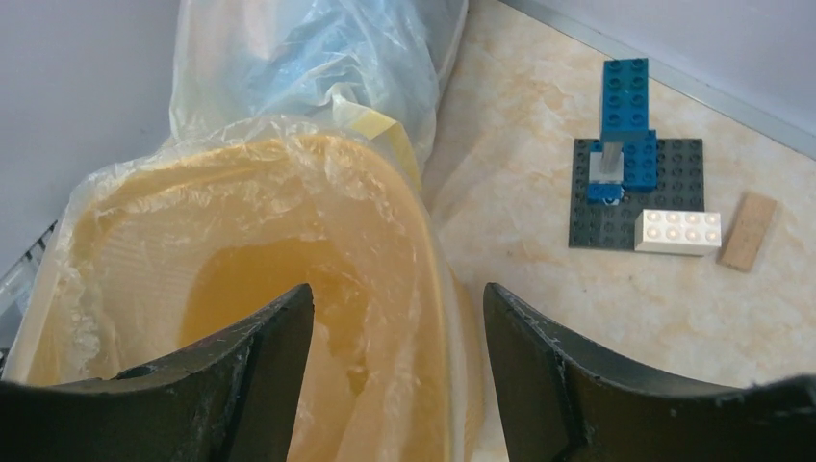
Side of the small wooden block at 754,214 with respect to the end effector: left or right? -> Right.
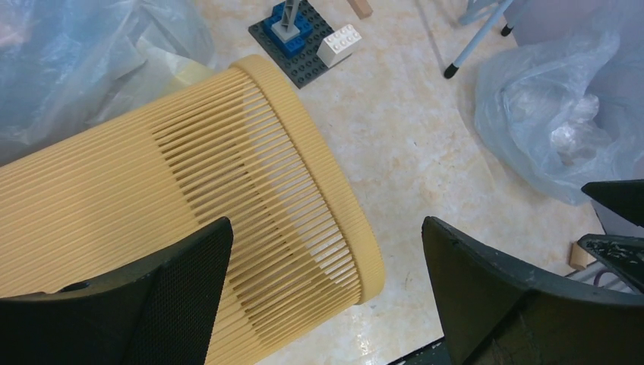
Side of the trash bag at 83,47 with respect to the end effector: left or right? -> Left.
